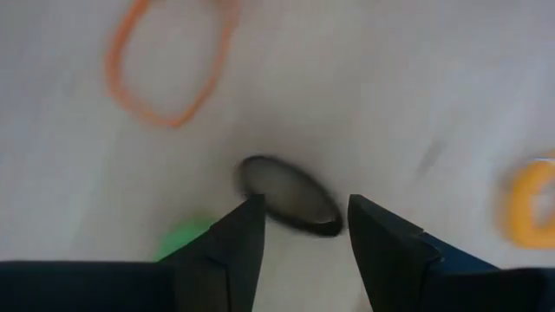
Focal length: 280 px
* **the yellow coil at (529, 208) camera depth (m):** 0.153
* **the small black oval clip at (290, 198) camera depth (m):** 0.138
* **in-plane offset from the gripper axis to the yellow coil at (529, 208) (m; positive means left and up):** -0.127, -0.023
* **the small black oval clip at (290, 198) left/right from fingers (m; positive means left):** 0.005
